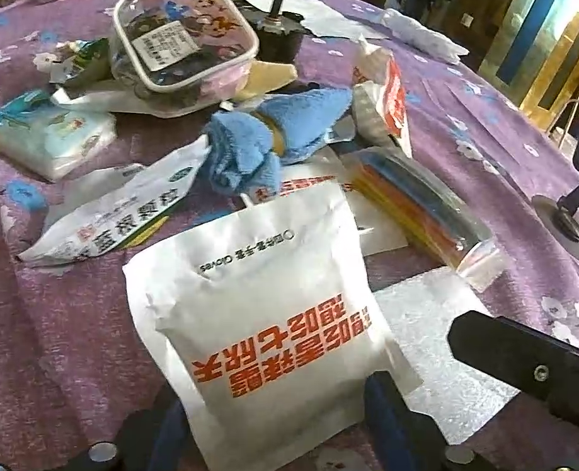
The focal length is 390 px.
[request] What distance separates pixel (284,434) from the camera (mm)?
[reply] 100
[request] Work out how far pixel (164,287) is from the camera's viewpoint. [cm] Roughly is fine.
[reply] 10
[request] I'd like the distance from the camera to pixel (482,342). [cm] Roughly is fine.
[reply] 11
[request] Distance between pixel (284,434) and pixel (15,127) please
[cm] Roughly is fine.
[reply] 19
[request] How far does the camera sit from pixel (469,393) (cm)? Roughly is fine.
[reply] 13
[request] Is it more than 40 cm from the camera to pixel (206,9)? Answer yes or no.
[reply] no
